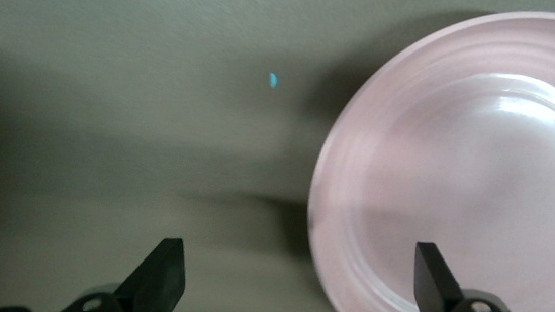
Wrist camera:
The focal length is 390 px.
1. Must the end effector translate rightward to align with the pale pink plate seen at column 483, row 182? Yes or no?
yes
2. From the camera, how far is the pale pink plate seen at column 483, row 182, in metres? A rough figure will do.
0.21
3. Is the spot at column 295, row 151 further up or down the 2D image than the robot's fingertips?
up
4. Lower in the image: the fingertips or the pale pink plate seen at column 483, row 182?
the fingertips
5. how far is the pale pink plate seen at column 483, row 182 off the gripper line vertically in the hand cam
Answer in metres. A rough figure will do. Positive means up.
0.02
